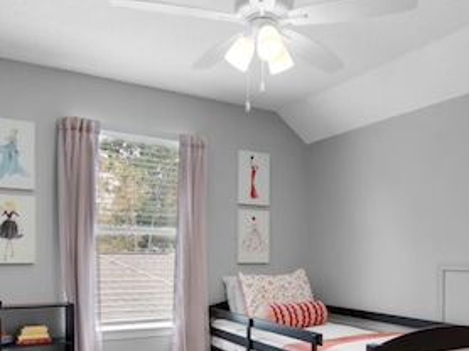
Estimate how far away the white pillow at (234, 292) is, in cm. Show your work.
Opposite edges: (229, 275), (239, 313)
Real size ≈ 31.7 cm
Size in pixels = √((239 - 229)² + (313 - 275)²) = 39 px
Focal length ≈ 520 px
Distance from the camera = focal length · real size / size in pixels = 520 · 31.7 / 39 = 422.7 cm
